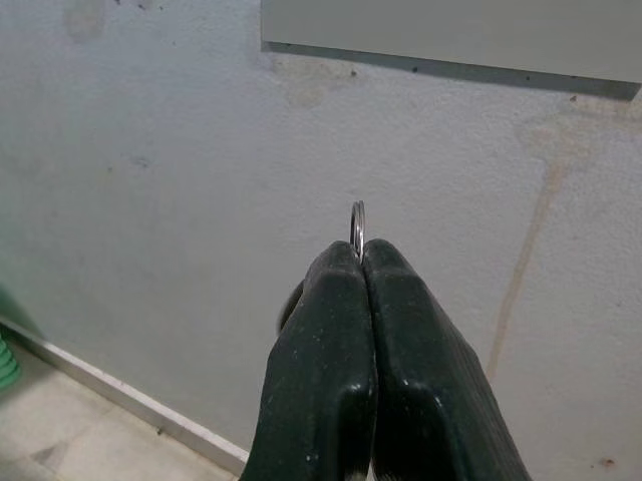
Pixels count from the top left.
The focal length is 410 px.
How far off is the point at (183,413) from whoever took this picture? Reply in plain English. The range from the camera to the point at (183,413) is 0.824 meters.
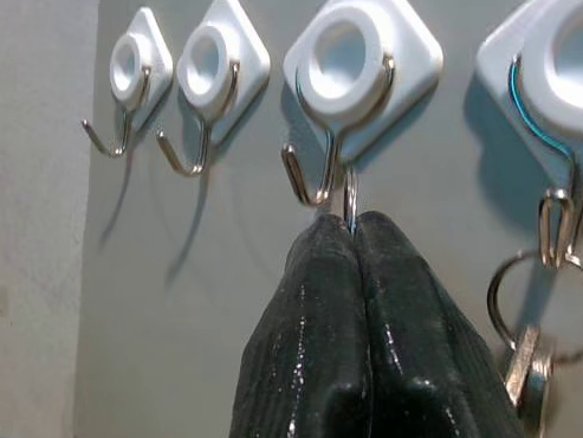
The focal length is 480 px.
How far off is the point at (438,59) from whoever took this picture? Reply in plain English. The range from the camera to the point at (438,59) is 0.109 meters.
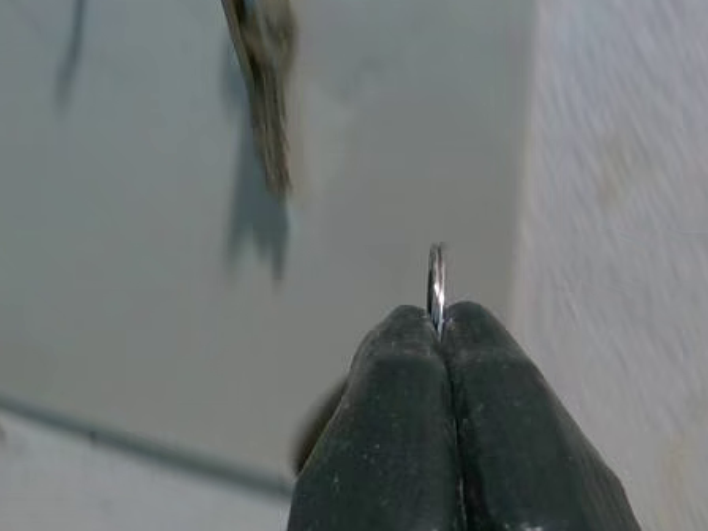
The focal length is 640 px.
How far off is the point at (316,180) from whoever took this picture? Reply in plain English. The range from the camera to the point at (316,180) is 0.168 meters.
